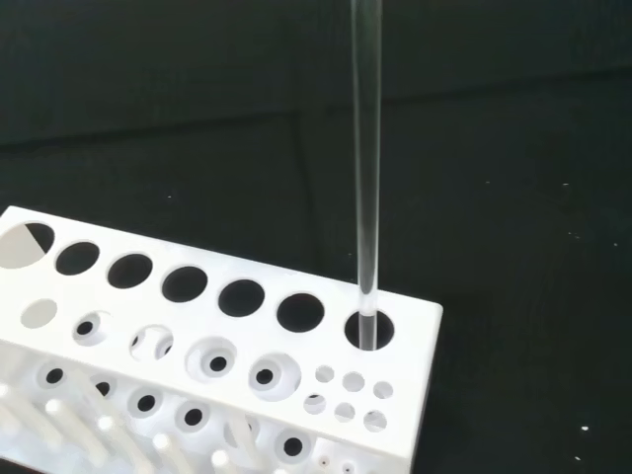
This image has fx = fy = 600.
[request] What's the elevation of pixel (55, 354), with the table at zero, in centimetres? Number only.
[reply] 8.6
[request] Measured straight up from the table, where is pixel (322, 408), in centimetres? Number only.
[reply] 8.6
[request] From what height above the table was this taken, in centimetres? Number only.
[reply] 31.7
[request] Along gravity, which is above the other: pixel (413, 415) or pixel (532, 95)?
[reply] pixel (413, 415)
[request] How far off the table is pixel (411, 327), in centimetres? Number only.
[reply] 8.9
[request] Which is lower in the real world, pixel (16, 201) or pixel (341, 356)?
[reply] pixel (16, 201)
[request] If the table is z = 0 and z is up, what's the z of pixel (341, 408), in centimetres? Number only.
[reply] 8.6
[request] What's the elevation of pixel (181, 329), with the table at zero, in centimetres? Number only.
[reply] 8.8
